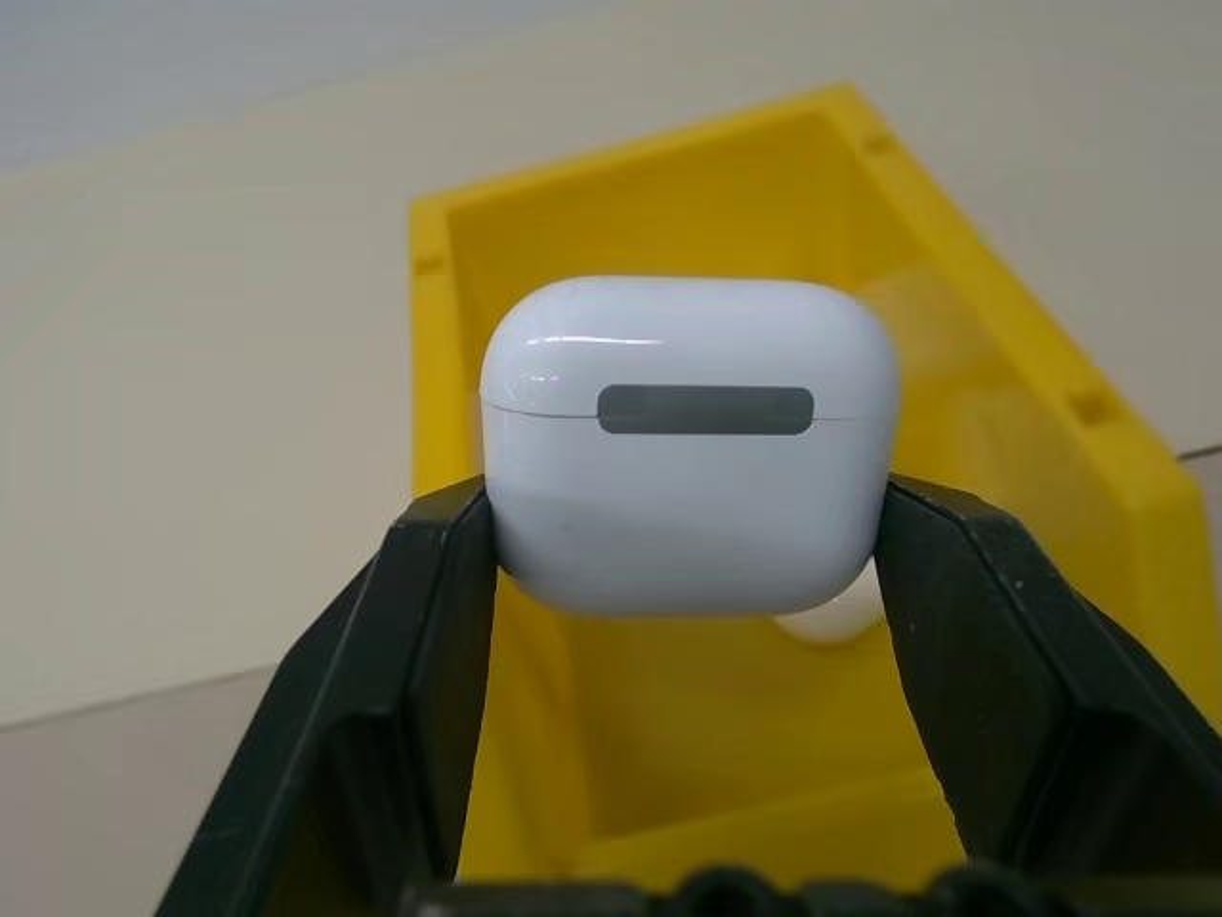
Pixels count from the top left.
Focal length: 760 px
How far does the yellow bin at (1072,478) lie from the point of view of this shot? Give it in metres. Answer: Its depth is about 0.114 metres.
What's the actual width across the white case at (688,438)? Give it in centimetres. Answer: I'd say 4.8 centimetres.
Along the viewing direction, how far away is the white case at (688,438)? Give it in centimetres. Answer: Roughly 8.6 centimetres.
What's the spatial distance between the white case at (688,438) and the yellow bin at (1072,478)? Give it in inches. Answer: Looks like 2.7 inches.
